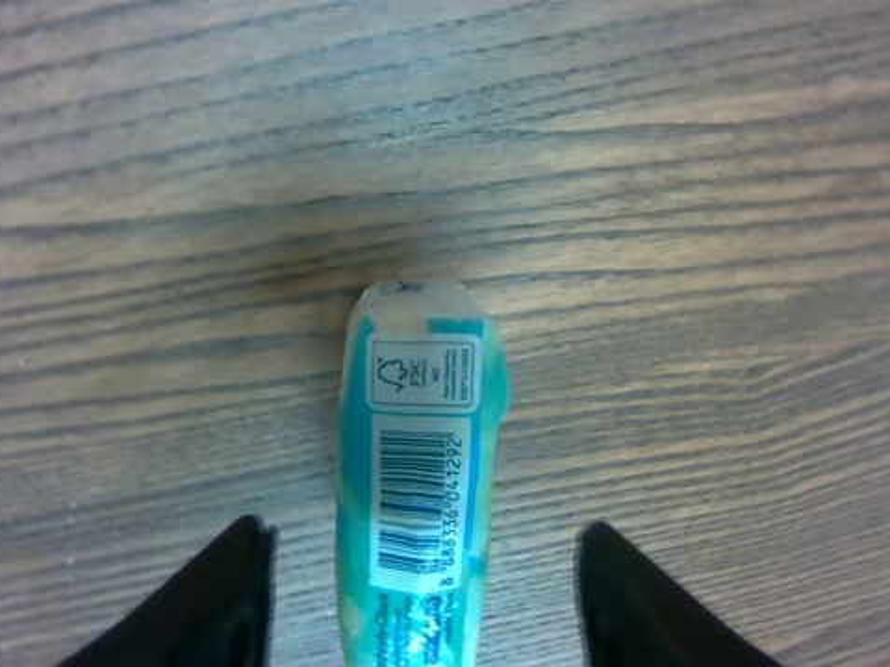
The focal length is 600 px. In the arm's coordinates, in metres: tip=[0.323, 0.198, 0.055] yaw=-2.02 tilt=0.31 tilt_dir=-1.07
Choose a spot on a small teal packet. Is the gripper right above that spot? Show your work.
Small teal packet: pixel (423, 390)
Where the gripper would land: (440, 550)
Offset right in the picture ≈ -0.004 m
Offset up in the picture ≈ 0.028 m
Picture right, in the arm's axes = (cos(yaw), sin(yaw)) = (cos(-2.02), sin(-2.02)) = (-0.434, -0.901)
Picture up, in the arm's axes = (-sin(yaw), cos(yaw)) = (0.901, -0.434)
Move = offset right × picture right + offset up × picture up = -0.004 × (-0.434, -0.901) + 0.028 × (0.901, -0.434) = (0.027, -0.009) m
New position = tip + move = (0.323, 0.198) + (0.027, -0.009) = (0.350, 0.189) m
Distance to move = √(0.027² + (-0.009)²) = 0.028 m
Lined up (within 0.02 m)? 0.028 ≥ 0.02, so no
